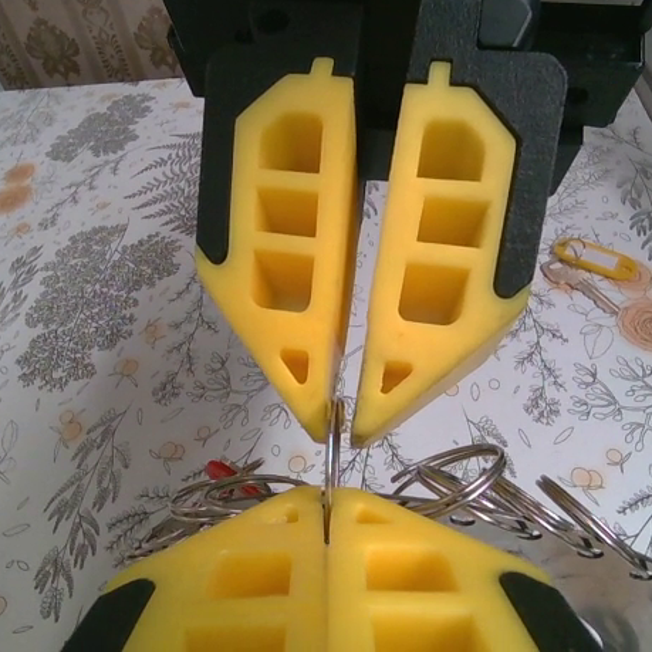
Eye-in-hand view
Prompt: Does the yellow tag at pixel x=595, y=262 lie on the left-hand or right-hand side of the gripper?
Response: Right.

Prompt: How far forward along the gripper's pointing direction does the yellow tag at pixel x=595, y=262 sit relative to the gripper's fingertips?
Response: 9.8 in.

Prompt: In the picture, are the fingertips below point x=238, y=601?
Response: No.

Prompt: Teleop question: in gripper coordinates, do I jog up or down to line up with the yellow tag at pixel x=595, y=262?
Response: Down.

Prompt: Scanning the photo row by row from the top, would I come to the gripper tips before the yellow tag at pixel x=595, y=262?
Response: No.

